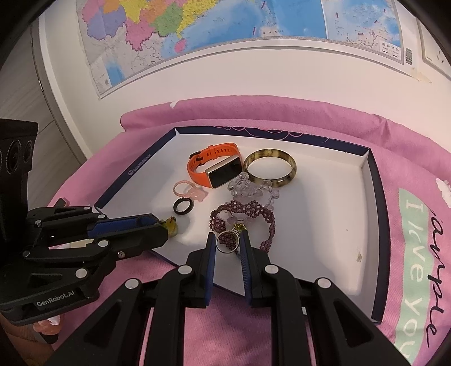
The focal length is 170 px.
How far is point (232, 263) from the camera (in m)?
0.131
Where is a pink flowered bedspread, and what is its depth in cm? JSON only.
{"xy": [232, 333], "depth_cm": 9.3}
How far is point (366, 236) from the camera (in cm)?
11.4
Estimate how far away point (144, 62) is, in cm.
30.4
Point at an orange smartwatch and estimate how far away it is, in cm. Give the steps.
Position in the image: (218, 174)
Edge pixels: (190, 177), (239, 154)
Size in the image = sqrt((239 - 190)**2 + (177 - 154)**2) = 54 px
True size ~ 6.0 cm
Depth = focal length * true size / size in the image = 170 * 6.0 / 54 = 18.9 cm
